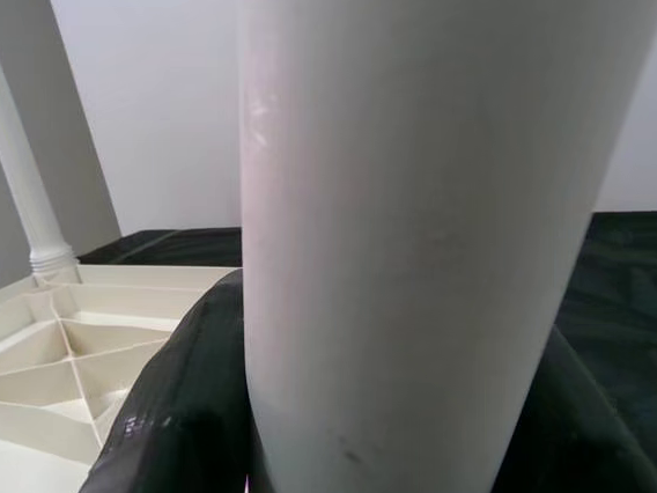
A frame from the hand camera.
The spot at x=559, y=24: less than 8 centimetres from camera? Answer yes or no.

Yes.

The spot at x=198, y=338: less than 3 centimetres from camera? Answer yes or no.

No.

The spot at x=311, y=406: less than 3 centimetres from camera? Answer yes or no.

No.

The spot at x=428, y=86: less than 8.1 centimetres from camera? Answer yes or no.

Yes.

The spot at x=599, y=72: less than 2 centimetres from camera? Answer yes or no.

No.

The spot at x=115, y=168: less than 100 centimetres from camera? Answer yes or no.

Yes.

